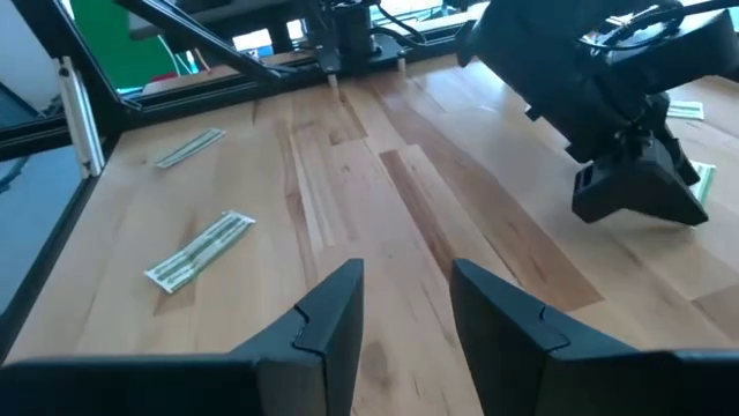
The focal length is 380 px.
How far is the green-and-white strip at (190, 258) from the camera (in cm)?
30.5
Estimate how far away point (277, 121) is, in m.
0.486
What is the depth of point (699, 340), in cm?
21.1
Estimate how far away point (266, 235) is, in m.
0.325
